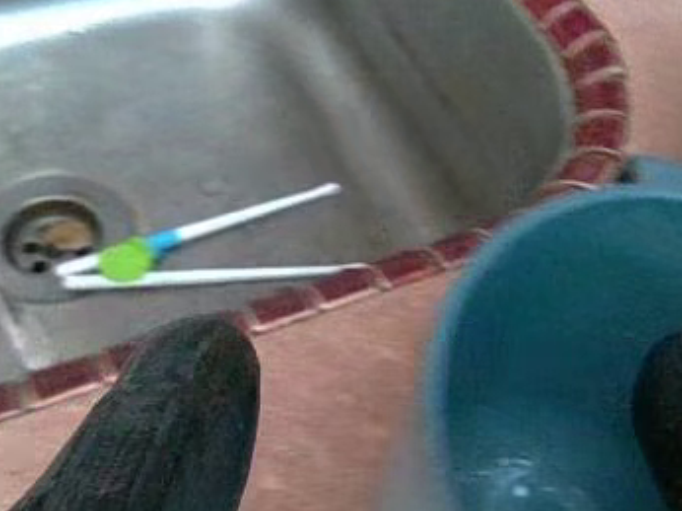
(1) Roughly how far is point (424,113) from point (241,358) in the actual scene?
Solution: 338 millimeters.
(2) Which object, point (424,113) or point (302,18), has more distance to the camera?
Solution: Point (302,18).
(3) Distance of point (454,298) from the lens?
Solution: 115 millimeters.
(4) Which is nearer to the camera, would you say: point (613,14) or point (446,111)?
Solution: Point (613,14).
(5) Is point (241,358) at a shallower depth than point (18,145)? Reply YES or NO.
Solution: YES.
